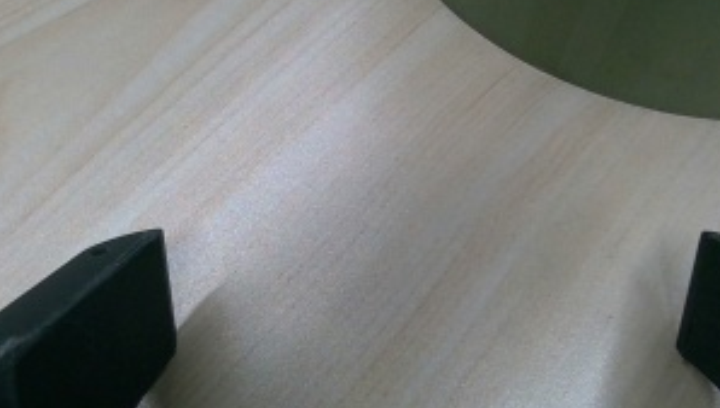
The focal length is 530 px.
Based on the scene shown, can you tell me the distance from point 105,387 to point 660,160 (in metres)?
0.114

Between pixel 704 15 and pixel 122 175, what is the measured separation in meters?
0.120

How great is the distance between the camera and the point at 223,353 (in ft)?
0.316

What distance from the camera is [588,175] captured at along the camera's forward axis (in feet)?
0.366

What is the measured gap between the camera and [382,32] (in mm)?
132

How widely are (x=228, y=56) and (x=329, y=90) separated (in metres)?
0.027

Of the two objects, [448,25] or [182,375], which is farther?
[448,25]

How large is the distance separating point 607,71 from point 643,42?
1.1 cm

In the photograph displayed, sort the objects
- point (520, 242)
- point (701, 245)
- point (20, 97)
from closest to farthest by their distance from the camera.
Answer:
point (701, 245)
point (520, 242)
point (20, 97)

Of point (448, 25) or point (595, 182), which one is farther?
point (448, 25)

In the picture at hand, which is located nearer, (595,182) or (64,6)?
(595,182)

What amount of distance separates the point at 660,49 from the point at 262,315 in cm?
9.6

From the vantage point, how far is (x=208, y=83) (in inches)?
4.96

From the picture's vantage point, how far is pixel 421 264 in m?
0.103

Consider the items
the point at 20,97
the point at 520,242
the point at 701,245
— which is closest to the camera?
the point at 701,245

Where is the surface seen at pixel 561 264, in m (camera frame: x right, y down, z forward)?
(0.040, 0.012, 0.102)

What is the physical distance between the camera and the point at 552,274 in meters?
0.102

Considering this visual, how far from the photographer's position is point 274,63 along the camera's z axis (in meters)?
0.128

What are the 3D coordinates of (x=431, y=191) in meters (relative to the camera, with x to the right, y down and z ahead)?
(0.015, -0.003, 0.111)

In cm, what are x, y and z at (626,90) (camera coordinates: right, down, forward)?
(6.1, -2.6, 11.7)

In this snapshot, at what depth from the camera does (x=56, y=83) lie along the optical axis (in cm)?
12.8

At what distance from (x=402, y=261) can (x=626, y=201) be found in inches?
1.96

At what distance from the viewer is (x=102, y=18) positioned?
0.137 m
